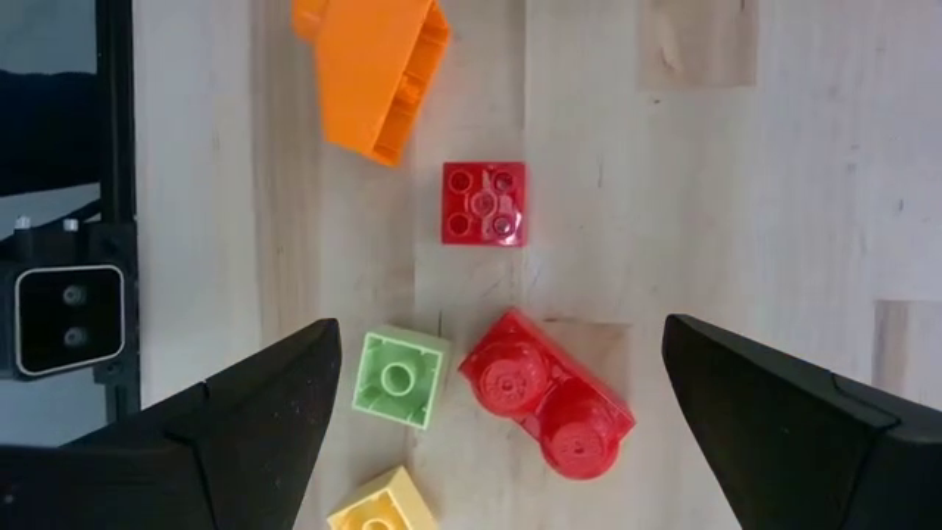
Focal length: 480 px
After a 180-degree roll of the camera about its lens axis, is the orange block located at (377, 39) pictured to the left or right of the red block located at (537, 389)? right
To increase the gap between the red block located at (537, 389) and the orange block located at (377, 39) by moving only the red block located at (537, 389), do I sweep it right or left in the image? right
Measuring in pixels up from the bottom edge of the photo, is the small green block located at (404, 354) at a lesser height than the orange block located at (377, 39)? yes
